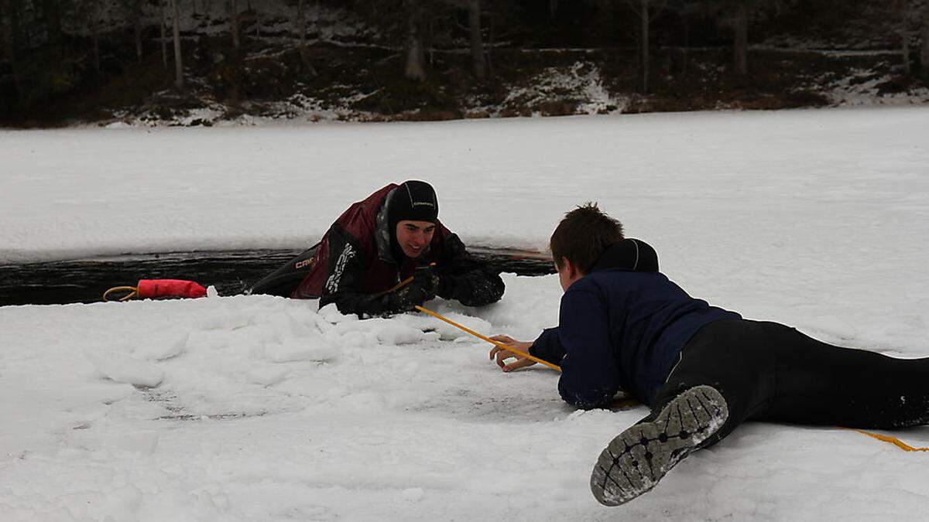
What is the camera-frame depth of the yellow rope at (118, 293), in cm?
632.8
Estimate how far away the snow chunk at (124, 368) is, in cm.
400.4
